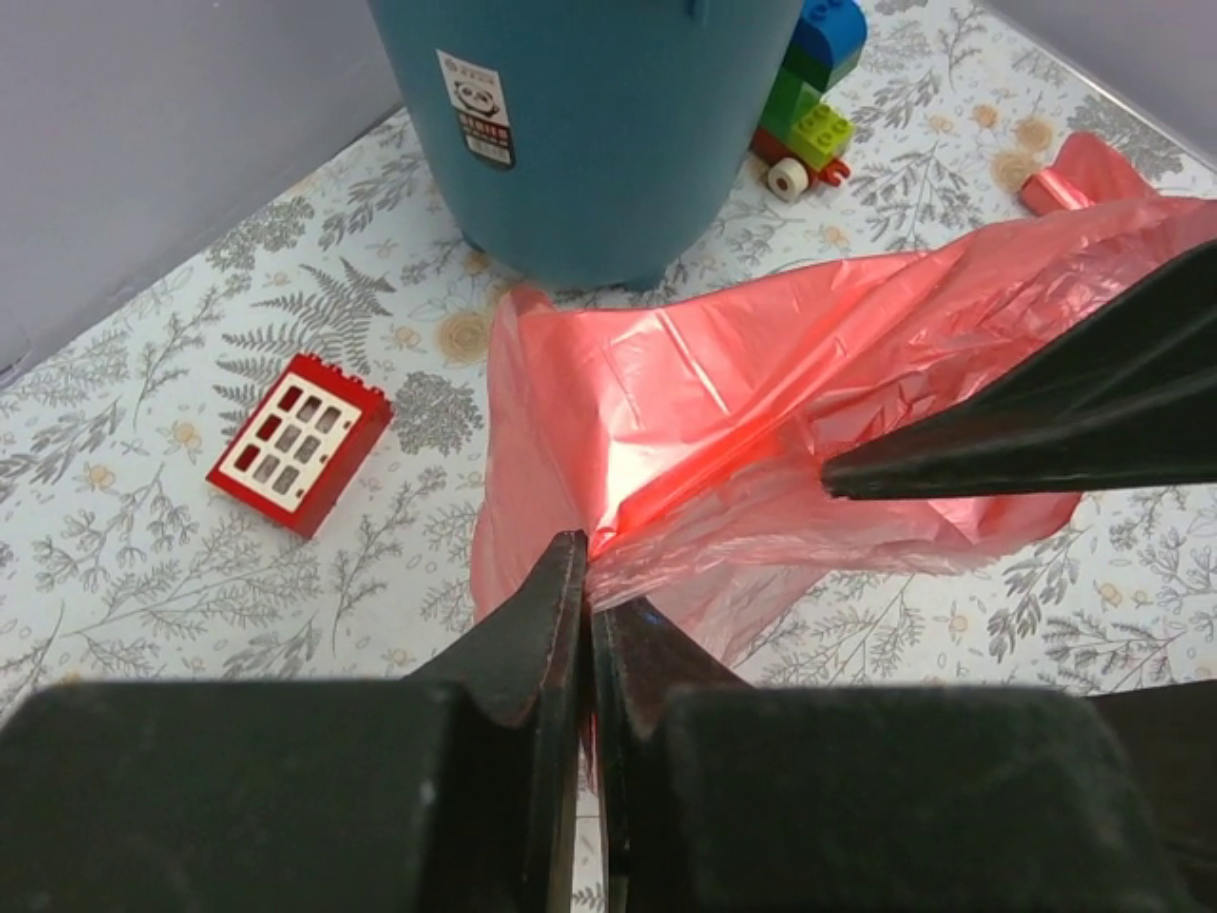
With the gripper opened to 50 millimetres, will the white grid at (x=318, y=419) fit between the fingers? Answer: no
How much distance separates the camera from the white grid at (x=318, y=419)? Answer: roughly 45.1 centimetres
